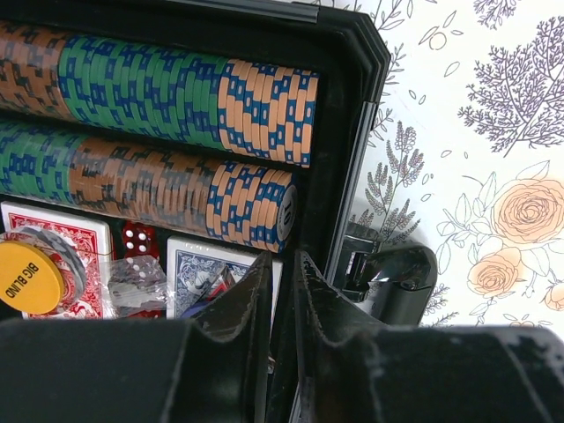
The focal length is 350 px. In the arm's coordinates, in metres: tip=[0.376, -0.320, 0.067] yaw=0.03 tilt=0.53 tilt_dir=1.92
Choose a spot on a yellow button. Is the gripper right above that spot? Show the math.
Yellow button: pixel (32, 285)
Spot straight below the gripper: (290, 237)
Gap right in the picture ≈ -0.150 m
Gap up in the picture ≈ -0.039 m
Picture right, in the arm's axes = (cos(yaw), sin(yaw)) = (cos(0.03), sin(0.03)) = (1.000, 0.030)
Picture up, in the arm's axes = (-sin(yaw), cos(yaw)) = (-0.030, 1.000)
Move = gap right × picture right + gap up × picture up = -0.150 × (1.000, 0.030) + (-0.039) × (-0.030, 1.000) = (-0.149, -0.043) m
New position = tip + move = (0.376, -0.320) + (-0.149, -0.043) = (0.227, -0.363) m
Distance to move = √((-0.149)² + (-0.043)²) = 0.155 m
Lined up (within 0.02 m)? 0.155 ≥ 0.02, so no
